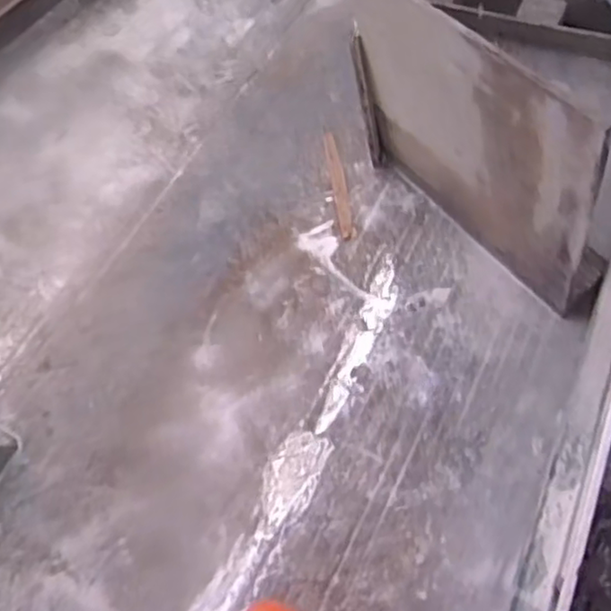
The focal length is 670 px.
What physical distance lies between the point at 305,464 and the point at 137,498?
1.027 ft

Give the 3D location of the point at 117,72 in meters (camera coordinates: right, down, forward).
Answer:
(-0.515, -0.645, 1.814)

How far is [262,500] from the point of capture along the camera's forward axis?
4.222ft

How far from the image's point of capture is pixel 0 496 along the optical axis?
1.38 metres

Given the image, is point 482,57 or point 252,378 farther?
point 252,378

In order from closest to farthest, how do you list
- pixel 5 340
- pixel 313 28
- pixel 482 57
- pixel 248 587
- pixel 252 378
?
pixel 482 57, pixel 248 587, pixel 252 378, pixel 5 340, pixel 313 28

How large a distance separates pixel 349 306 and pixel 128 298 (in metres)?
0.48

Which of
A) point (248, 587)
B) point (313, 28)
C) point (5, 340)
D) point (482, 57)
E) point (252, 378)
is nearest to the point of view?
point (482, 57)

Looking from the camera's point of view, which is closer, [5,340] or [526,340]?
[526,340]

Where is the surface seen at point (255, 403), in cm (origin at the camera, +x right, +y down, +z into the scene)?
(-9.1, 17.8, 135.8)

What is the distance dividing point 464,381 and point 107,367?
2.389 feet

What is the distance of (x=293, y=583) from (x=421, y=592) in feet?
0.70

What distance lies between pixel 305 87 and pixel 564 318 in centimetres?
87.3

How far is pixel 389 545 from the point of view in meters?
1.23

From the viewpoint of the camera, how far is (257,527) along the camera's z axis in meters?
1.27

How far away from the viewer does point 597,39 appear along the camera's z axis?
1.48 meters

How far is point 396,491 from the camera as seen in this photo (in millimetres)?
1260

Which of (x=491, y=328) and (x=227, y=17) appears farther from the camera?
(x=227, y=17)

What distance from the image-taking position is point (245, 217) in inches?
61.00

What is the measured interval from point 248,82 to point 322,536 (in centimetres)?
111.6

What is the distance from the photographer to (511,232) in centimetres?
125.2

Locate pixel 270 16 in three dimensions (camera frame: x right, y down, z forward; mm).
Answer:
(-104, -836, 1847)

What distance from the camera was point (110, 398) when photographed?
1.44m
